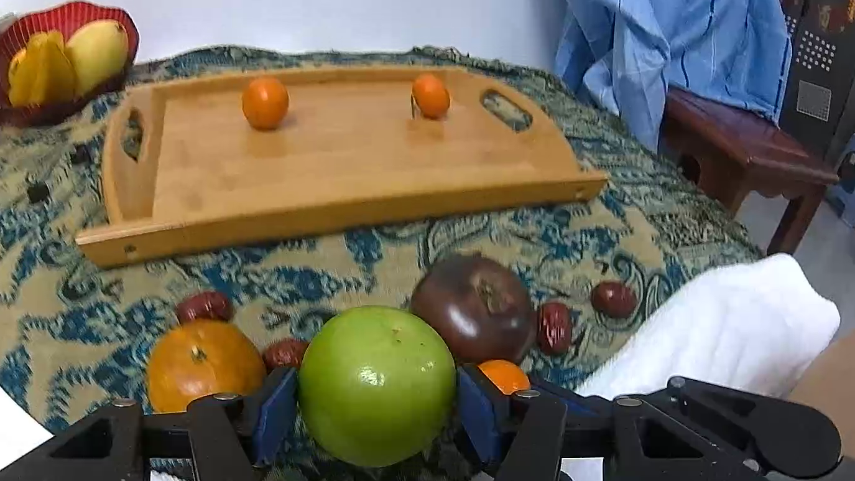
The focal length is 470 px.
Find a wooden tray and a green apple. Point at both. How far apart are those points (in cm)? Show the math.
Wooden tray: at (348, 159), depth ≈ 35.5 cm
Green apple: at (375, 375), depth ≈ 13.3 cm
Gap across the image ≈ 11.4 cm
Depth gap = 35.5 - 13.3 = 22.2 cm
Total distance = √(gap across the image² + depth gap²) = √(11.4² + 22.2²) = 25.0 cm
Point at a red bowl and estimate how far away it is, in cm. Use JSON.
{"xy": [68, 15], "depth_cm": 47.6}
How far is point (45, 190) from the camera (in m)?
0.301
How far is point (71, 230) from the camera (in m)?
0.272
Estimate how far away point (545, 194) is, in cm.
33.6
